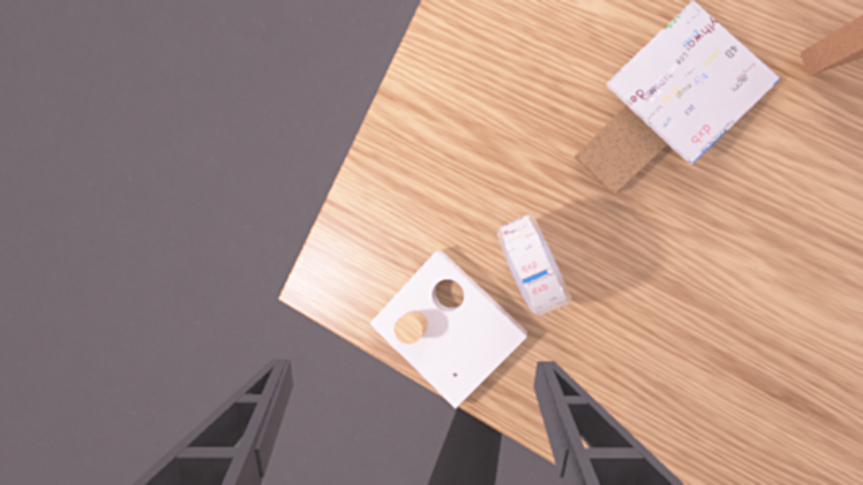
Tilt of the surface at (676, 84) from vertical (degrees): 79
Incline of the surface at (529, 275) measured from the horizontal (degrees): 3
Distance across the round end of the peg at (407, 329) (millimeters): 28
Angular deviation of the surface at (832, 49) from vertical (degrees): 0
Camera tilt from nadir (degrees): 12
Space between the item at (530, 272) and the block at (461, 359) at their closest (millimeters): 27
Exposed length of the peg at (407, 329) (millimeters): 25
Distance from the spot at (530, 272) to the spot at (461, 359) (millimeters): 130
